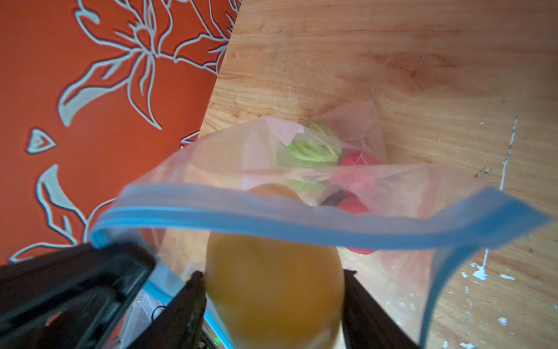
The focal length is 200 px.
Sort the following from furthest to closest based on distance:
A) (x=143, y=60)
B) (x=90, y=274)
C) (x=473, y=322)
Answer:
(x=143, y=60) > (x=473, y=322) > (x=90, y=274)

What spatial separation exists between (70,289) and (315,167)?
0.244 meters

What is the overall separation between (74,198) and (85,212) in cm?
4.2

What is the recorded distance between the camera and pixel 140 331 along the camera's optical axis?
0.540 m

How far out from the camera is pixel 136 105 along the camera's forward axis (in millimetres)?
443

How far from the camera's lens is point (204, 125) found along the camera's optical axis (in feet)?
1.696

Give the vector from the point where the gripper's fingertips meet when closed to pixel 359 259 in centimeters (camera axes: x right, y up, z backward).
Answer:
(13.0, -7.6, -19.5)

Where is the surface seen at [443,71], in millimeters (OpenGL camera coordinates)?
(232, 123, -265)

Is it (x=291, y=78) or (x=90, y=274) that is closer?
(x=90, y=274)

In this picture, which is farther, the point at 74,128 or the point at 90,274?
the point at 74,128

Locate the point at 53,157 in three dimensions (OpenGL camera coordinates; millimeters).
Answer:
(-411, 19, -368)

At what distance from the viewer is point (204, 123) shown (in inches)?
20.31

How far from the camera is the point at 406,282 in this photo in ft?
0.842

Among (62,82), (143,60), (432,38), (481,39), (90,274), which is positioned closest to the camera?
(90,274)

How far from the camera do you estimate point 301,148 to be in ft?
0.866

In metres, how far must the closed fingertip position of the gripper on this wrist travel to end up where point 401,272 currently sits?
0.254

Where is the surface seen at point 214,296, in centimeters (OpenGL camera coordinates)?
(-2.2, -4.7, -7.6)

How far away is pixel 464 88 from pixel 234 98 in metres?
0.408

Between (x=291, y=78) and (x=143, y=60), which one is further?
(x=143, y=60)

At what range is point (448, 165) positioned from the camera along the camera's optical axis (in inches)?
9.83

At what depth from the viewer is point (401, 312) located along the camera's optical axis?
0.255 metres

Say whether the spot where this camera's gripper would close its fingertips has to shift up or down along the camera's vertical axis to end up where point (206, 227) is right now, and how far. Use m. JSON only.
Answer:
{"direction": "up", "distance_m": 0.034}

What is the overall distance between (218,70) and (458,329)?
67.1cm

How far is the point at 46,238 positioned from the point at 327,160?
1.869 feet

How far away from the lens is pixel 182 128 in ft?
1.774

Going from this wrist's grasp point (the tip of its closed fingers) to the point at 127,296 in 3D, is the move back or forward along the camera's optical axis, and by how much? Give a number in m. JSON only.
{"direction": "back", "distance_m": 0.021}

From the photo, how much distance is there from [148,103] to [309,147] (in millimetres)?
411
